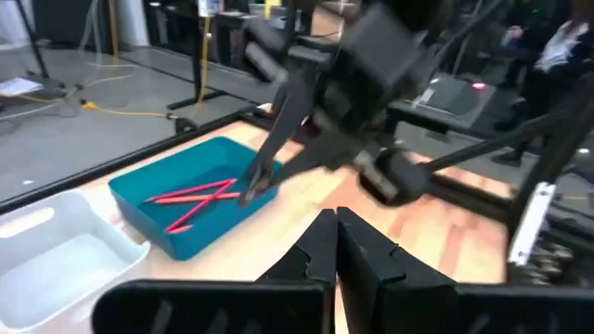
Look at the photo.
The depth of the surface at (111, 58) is 417.2 cm.
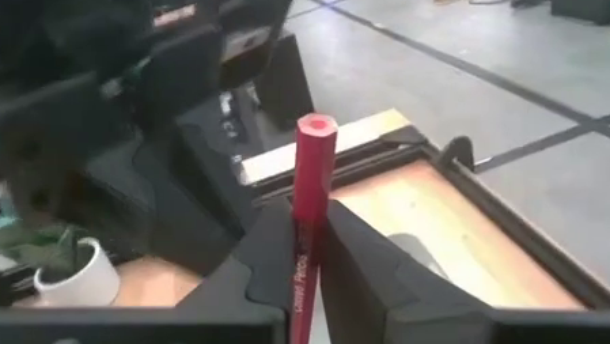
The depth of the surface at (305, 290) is 10.2 cm.
